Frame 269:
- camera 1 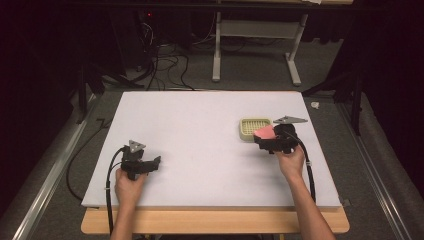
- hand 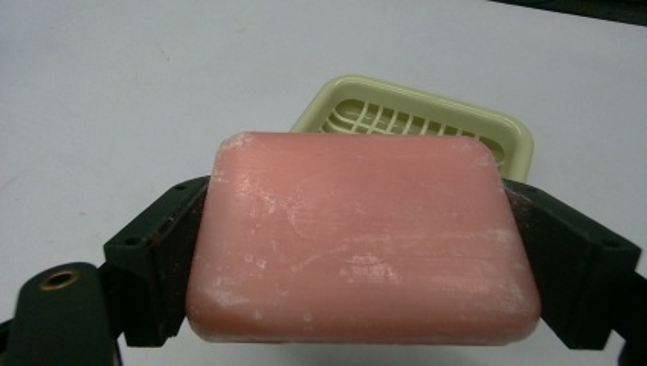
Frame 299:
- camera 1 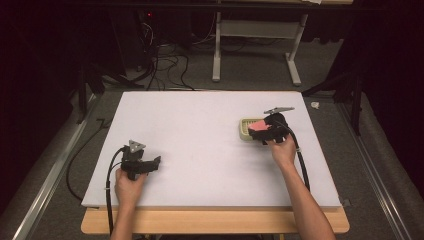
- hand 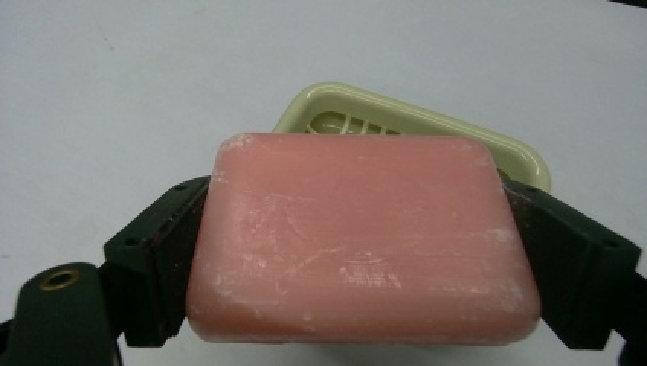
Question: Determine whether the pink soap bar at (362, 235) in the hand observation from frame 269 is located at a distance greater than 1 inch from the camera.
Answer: yes

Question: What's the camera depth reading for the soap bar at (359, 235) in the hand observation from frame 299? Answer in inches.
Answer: around 2.9 inches

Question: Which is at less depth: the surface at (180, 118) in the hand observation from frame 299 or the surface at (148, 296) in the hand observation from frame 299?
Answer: the surface at (148, 296) in the hand observation from frame 299

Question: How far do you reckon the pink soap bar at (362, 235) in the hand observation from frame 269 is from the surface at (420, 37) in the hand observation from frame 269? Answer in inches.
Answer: around 10.1 inches

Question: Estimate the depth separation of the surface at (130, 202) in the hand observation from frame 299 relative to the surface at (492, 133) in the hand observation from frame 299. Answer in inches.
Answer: around 1.2 inches

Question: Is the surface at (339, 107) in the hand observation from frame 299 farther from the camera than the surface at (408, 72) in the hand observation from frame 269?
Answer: no

